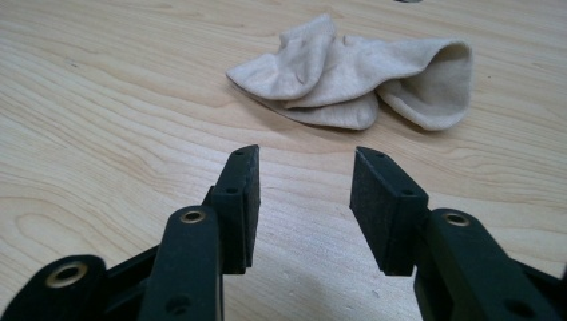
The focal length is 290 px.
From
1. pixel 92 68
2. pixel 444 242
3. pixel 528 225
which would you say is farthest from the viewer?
pixel 92 68

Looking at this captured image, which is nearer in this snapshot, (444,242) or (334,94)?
(444,242)

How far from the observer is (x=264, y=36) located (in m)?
0.26

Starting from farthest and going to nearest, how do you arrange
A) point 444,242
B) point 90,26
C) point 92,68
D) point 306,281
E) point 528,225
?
point 90,26
point 92,68
point 528,225
point 306,281
point 444,242

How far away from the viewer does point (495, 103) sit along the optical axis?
217 mm

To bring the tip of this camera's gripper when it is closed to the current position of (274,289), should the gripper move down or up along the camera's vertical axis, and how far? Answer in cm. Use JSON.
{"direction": "down", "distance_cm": 5.2}

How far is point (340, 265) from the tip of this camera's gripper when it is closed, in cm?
5.5

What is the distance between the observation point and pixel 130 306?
0.198 feet

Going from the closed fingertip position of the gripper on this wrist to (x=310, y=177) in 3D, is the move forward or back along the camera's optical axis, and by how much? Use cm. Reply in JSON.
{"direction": "forward", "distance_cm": 5.9}

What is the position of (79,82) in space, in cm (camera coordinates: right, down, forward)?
(-15.4, -5.9, 21.8)

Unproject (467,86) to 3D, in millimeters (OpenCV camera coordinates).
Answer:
(115, -46, 180)

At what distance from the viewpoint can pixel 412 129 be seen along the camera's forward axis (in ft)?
0.65

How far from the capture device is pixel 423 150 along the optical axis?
18.6 cm

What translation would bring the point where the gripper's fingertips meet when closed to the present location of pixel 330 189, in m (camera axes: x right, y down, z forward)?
(0.019, 0.010, 0.054)

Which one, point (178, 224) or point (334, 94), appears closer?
point (178, 224)

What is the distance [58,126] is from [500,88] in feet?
1.06

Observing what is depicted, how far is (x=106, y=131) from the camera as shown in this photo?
0.617 ft

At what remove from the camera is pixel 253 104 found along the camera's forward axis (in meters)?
0.21

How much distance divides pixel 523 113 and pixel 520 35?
122 mm

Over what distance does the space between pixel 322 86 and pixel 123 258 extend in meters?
0.15

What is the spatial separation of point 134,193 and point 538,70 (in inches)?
12.78

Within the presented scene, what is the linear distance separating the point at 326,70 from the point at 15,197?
196 mm

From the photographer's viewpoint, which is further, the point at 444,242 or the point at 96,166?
the point at 96,166

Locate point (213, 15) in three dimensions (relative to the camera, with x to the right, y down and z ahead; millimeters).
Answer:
(-69, -143, 286)

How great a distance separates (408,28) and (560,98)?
0.14m

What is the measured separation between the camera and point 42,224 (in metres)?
0.15

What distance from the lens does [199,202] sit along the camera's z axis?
0.16 meters
